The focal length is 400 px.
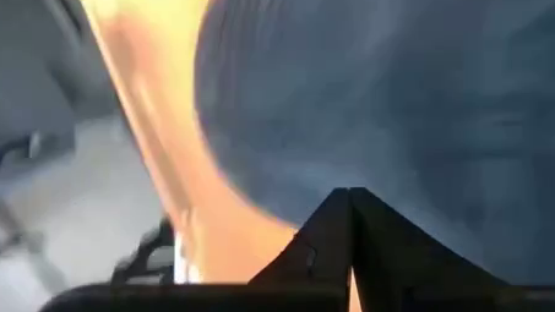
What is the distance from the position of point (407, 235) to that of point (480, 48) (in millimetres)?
92

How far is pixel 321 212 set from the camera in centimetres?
8.7

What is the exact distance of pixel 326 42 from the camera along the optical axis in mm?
140

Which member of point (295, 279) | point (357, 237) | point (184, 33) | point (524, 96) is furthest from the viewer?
point (184, 33)

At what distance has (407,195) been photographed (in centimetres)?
15.7

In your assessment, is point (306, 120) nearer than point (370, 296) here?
No

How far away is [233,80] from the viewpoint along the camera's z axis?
14.7 centimetres

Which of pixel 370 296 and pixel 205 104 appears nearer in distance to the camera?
pixel 370 296

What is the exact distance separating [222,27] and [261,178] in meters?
0.059

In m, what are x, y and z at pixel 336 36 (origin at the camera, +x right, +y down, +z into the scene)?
(0.021, -0.043, 0.139)

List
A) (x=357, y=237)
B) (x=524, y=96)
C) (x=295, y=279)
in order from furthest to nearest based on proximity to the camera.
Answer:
(x=524, y=96)
(x=357, y=237)
(x=295, y=279)

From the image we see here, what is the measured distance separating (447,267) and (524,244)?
0.110 meters

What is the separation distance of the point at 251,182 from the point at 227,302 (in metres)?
0.125

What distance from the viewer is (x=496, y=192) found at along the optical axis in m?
0.146

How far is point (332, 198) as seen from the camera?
96 mm

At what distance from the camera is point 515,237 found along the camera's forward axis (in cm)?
14.7

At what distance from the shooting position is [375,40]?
0.457 feet

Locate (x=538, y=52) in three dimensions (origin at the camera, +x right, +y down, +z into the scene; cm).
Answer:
(9.0, -3.6, 12.7)

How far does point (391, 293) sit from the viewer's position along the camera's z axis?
0.216 ft

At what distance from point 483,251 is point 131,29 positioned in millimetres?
176

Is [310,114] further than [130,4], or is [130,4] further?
[130,4]

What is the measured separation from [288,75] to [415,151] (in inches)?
2.28

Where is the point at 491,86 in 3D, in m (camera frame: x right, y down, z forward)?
(0.078, -0.025, 0.136)
